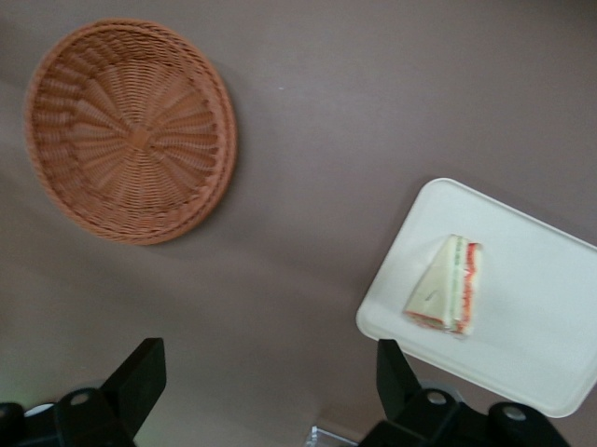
Query: If I flick the cream tray at (549, 345) sideways toward whichever left-or-right border of the image is closest, does it go left or right?
Result: right
Query: For a close-range photo scan at the same distance, which of the sandwich or the reddish-brown basket at (131, 130) would take more shots to cover completely?
Result: the reddish-brown basket
Query: Should a rope on the cream tray at (549, 345) be pulled rightwards to centre it in the frame?
Result: no
Query: If you stood beside the camera facing the same way as the lens, which side is the sandwich on, left or right?
Result: right
Query: Suppose a camera move to centre the sandwich is too large. Which side of centre will the sandwich end up on, left or right?
Result: left
Query: Facing the lens head-on, would the reddish-brown basket at (131, 130) be off to your right or left?
Result: right
